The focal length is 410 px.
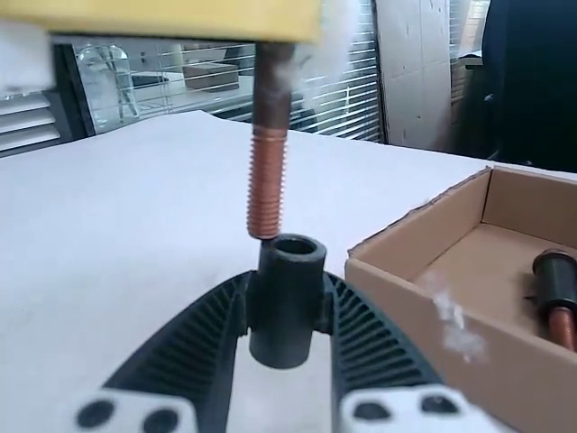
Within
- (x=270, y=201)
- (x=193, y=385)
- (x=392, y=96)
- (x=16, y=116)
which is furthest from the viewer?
(x=392, y=96)

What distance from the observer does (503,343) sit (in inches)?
5.55

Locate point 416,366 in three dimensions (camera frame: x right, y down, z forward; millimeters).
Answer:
(25, 31, 86)

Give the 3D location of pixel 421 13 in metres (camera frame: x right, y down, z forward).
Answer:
(0.376, -0.619, 1.247)

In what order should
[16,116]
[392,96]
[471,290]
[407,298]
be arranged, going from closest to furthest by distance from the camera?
1. [407,298]
2. [471,290]
3. [16,116]
4. [392,96]

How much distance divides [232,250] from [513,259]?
178 millimetres

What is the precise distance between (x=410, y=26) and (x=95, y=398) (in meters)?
1.35

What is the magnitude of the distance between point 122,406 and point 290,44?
0.258 ft

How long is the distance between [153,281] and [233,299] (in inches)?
6.38

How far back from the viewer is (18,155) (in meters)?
0.55

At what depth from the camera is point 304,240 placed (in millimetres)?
121

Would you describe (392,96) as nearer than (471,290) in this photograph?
No

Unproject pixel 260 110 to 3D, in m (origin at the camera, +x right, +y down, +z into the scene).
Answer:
(-0.009, -0.026, 0.098)

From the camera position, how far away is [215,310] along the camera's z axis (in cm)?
10.4

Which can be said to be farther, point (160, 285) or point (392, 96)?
point (392, 96)

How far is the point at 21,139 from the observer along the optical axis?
0.57 metres

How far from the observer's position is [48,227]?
0.33m

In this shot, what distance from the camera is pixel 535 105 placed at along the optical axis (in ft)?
1.96

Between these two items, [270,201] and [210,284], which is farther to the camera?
[210,284]

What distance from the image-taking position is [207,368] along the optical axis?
0.09 m

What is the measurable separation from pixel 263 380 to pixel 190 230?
16.1cm

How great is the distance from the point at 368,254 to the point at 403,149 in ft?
0.97

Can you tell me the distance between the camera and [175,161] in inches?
18.45
